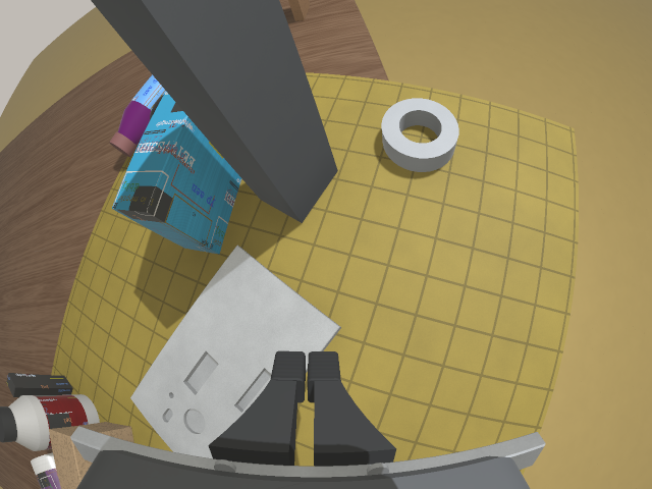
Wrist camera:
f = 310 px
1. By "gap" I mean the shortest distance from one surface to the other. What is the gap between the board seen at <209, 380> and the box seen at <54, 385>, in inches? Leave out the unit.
4
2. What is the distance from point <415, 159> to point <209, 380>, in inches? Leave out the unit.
8
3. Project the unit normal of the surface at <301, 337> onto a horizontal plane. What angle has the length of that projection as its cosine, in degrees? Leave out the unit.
90
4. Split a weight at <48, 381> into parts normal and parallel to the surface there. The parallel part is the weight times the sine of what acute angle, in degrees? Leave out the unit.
90
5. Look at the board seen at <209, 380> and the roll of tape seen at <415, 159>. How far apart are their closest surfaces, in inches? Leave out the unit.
5
